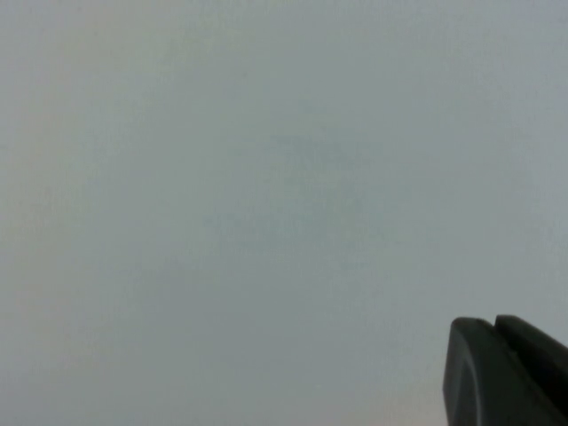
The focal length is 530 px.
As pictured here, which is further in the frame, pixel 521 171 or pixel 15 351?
pixel 15 351

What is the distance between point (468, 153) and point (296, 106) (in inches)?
4.49

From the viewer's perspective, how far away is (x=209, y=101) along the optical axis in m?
0.356

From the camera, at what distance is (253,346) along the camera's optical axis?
377mm

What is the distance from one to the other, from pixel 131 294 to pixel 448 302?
0.717 ft

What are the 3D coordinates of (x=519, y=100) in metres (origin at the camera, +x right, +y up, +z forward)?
(0.150, 0.075, 0.339)

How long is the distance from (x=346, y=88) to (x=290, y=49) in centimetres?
4.4

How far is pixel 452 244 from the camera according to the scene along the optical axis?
1.164ft

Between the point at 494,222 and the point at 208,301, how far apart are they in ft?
0.654

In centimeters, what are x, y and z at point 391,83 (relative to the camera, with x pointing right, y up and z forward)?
(7.1, 8.8, 34.4)

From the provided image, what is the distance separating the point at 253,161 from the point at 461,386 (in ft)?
0.888

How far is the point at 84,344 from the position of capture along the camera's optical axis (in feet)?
1.276

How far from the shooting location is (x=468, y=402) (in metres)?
0.098

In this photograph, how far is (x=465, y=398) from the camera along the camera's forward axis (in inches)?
3.91

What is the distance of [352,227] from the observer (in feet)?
1.178

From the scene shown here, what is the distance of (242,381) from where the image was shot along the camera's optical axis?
0.382 m

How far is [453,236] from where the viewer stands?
13.93 inches

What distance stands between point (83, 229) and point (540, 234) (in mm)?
306

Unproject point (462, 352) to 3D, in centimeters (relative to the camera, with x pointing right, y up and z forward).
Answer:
(3.5, -2.5, 10.3)
